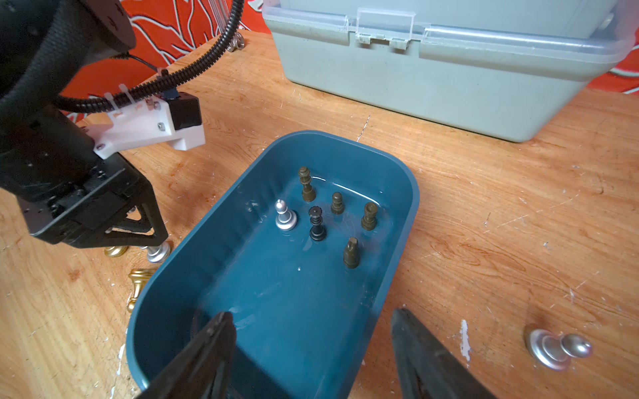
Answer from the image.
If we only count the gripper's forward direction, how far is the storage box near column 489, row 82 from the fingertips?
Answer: 21.6 centimeters
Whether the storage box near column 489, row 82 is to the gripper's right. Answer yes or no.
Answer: Yes
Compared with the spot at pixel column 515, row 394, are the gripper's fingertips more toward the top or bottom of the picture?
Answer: Top
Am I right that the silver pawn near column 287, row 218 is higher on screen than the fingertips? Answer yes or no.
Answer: Yes
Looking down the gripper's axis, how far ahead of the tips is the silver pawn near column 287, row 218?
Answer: 15.6 centimeters
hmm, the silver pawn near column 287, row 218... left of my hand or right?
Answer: Left
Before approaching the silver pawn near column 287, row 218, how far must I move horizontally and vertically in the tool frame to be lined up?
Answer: Left: 3.1 centimeters, down: 5.0 centimeters
